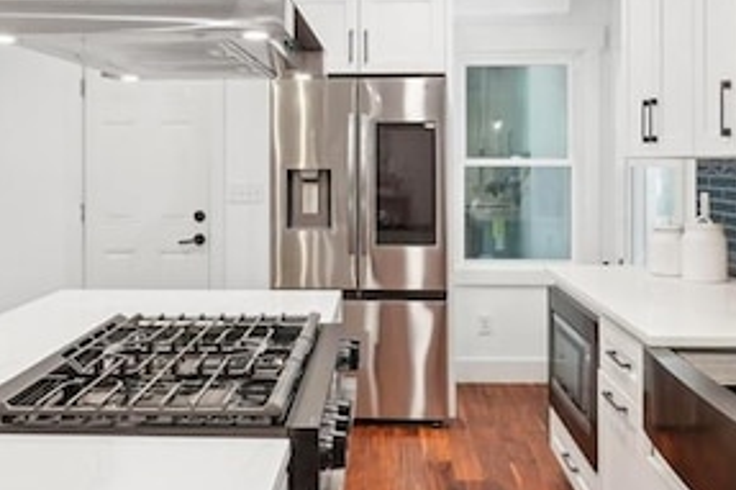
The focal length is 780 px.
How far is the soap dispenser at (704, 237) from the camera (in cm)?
299.2
